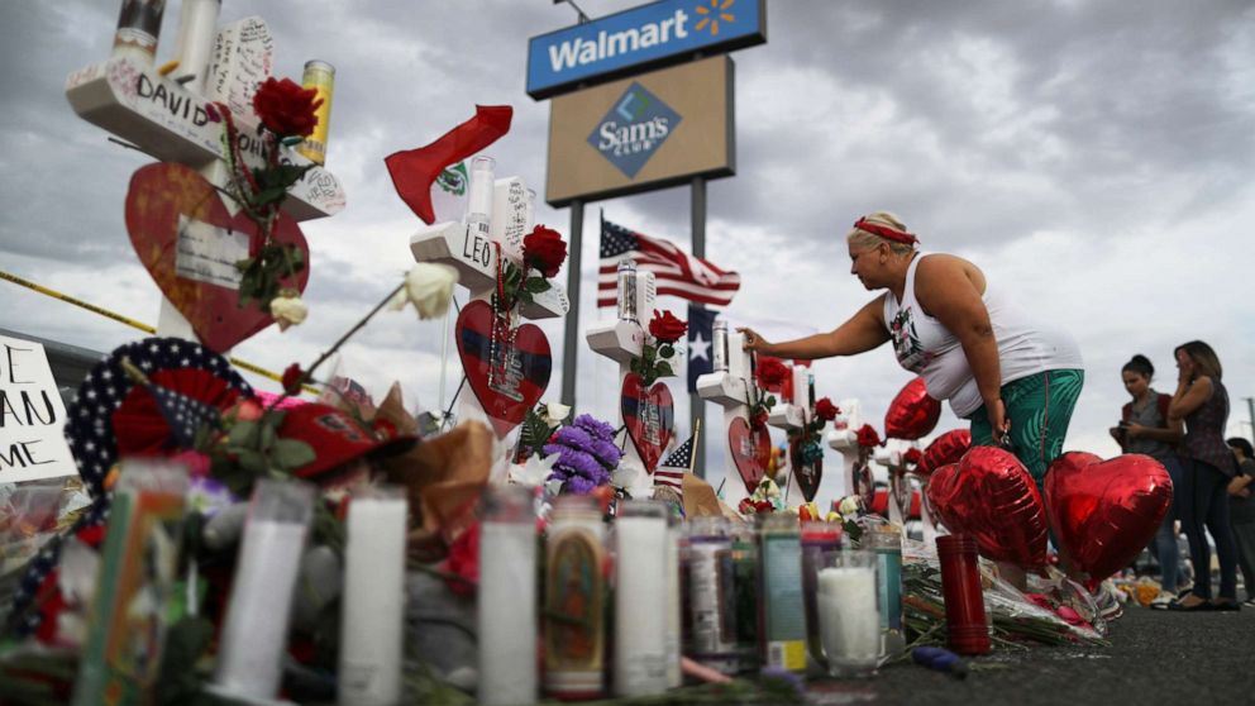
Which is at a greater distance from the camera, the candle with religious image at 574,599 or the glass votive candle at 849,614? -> the glass votive candle
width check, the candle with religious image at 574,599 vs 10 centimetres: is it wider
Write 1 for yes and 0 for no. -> 0
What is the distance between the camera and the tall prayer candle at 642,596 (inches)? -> around 45.8 inches
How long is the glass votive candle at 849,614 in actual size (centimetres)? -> around 16.0 centimetres
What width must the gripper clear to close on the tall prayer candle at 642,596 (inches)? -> around 2.1 inches
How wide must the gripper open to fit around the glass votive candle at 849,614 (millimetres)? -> around 78 millimetres
